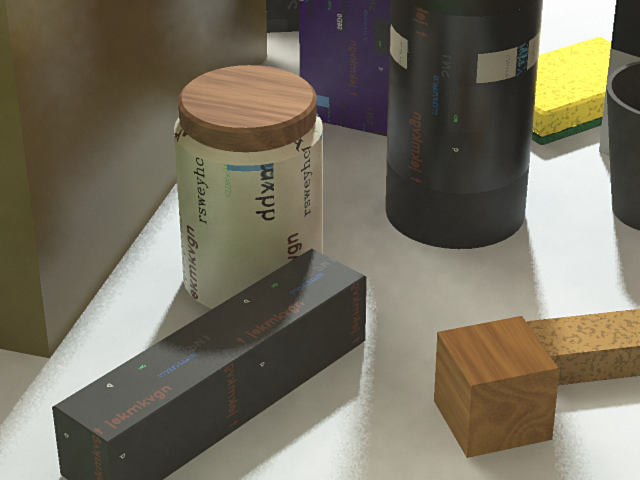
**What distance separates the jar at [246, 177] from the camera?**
0.823 m

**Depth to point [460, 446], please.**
0.788 m

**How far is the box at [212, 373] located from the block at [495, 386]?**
0.140 m

